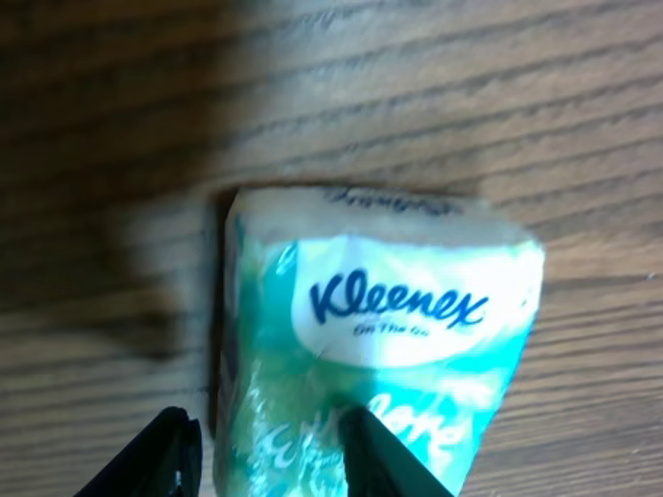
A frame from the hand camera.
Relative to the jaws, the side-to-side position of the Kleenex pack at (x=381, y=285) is 0.019 m to the right.
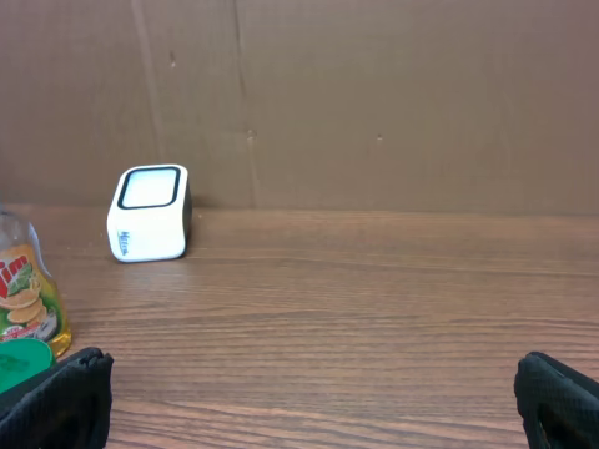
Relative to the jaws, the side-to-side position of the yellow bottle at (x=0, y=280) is 0.246 m to the left.
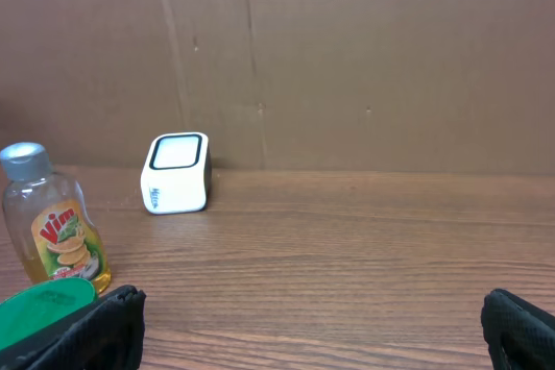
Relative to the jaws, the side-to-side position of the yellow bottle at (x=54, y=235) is 0.245 m to the left.
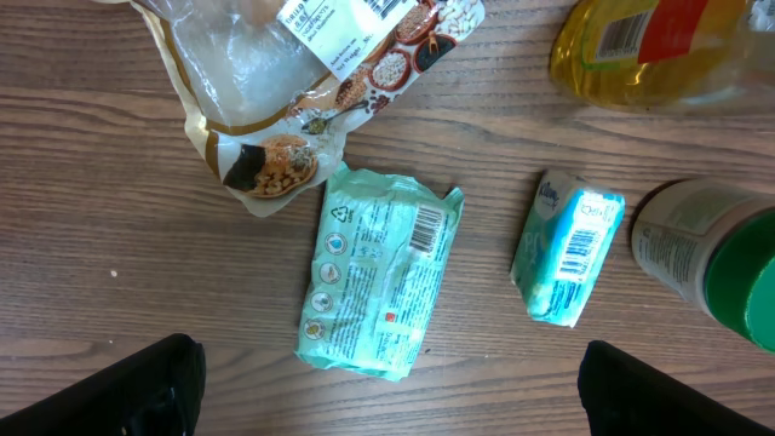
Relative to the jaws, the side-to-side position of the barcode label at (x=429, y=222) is 0.023 m to the right.
